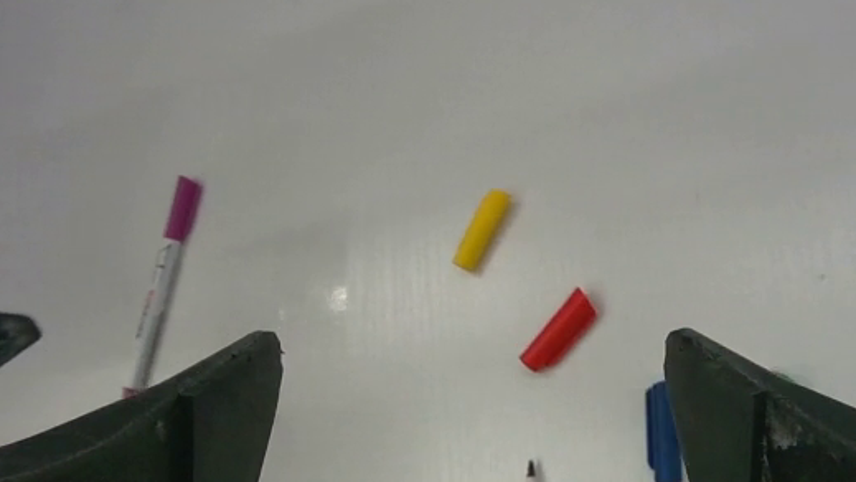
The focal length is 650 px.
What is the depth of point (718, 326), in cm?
26.9
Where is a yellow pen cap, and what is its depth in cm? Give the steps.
Pixel: (492, 210)
Edge pixels: (463, 268), (502, 190)
Apparent span = sqrt((502 - 463)**2 + (268 - 190)**2) = 87 px
Real span ~ 4.3 cm
Distance from the camera = focal length * real span / apparent span = 650 * 4.3 / 87 = 32.1 cm
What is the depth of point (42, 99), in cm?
51.1
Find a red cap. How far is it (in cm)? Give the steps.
Pixel: (576, 316)
Edge pixels: (533, 369), (588, 299)
Apparent span = sqrt((588 - 533)**2 + (369 - 299)**2) = 89 px
Real span ~ 3.9 cm
Distance from the camera = focal length * real span / apparent span = 650 * 3.9 / 89 = 28.5 cm
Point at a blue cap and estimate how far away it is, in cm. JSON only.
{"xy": [660, 436], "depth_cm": 26.2}
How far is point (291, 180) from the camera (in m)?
0.383
